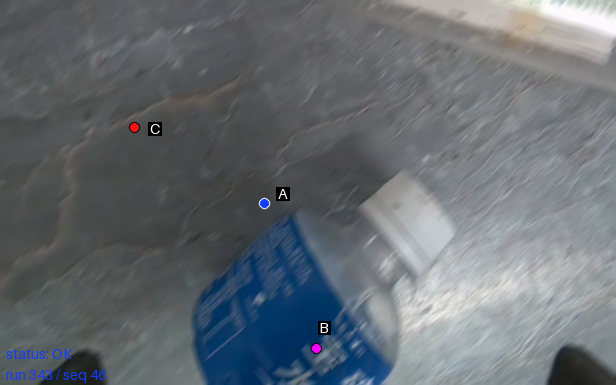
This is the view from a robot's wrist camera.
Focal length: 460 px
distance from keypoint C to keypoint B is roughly 119mm
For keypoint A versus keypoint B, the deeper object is keypoint A.
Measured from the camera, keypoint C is 203mm away.
